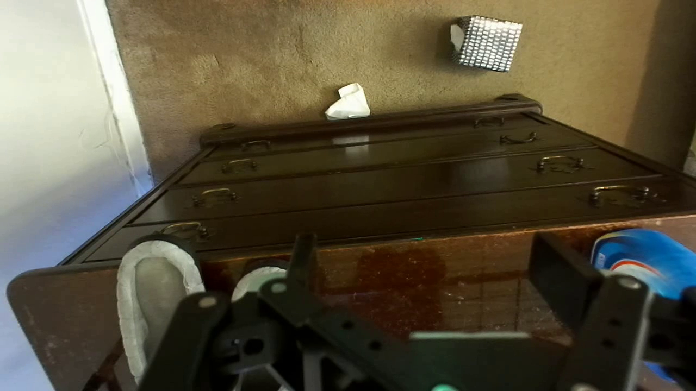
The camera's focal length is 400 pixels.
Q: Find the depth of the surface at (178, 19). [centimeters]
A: I'd estimate 100 cm.
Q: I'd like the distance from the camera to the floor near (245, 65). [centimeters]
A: Depth: 105 cm.
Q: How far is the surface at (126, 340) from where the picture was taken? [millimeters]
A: It's about 399 mm away.
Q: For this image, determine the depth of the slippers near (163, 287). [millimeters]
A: Maybe 399 mm.
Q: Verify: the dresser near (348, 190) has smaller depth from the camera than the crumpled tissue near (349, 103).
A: Yes
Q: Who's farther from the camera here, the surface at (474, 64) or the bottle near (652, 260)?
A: I think the surface at (474, 64).
